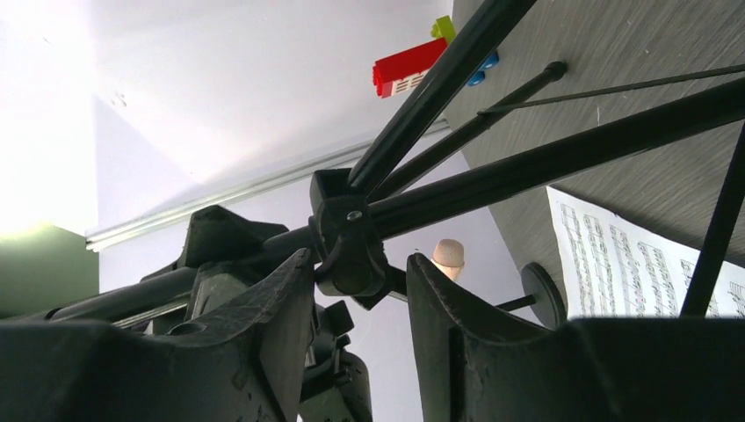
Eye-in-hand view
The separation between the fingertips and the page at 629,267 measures 0.350 m.
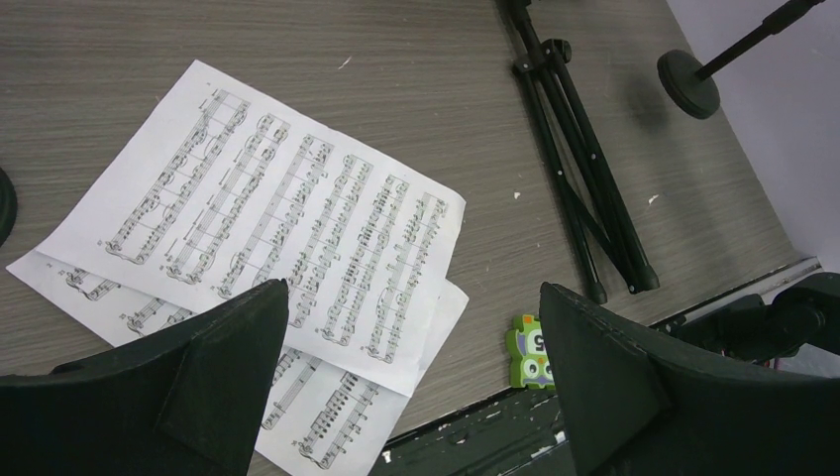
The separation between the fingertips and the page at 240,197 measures 0.272 m.
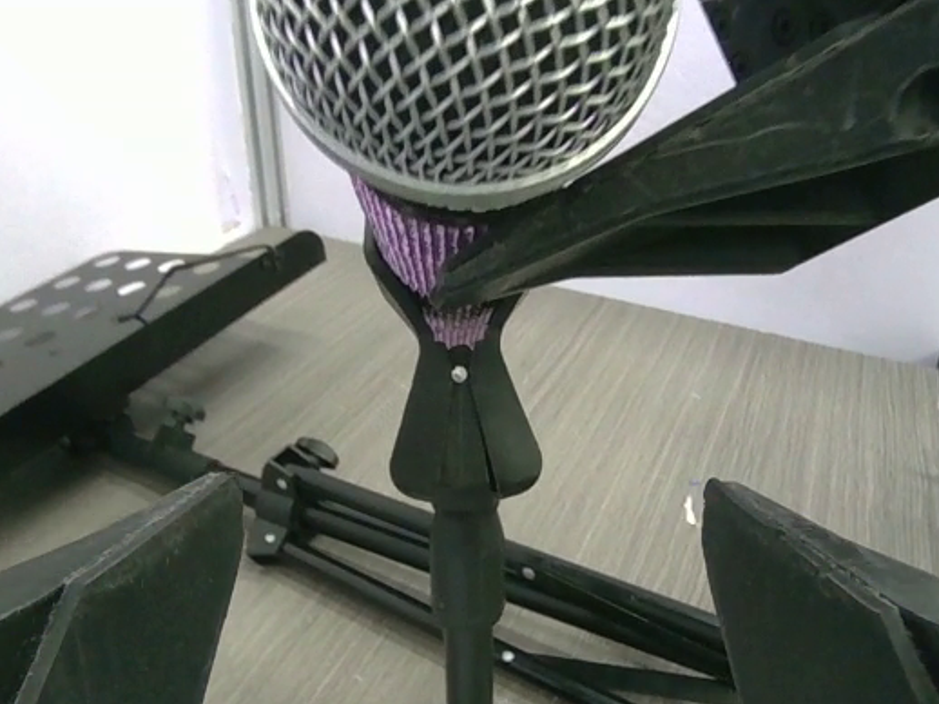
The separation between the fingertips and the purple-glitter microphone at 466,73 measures 0.080 m.
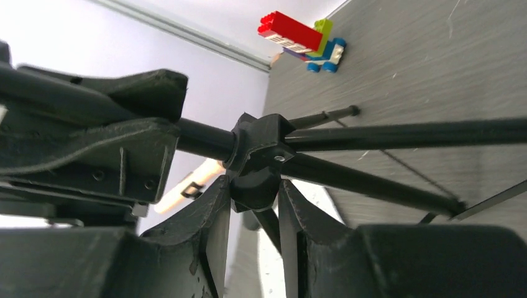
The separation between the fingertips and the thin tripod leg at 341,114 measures 0.343 m.
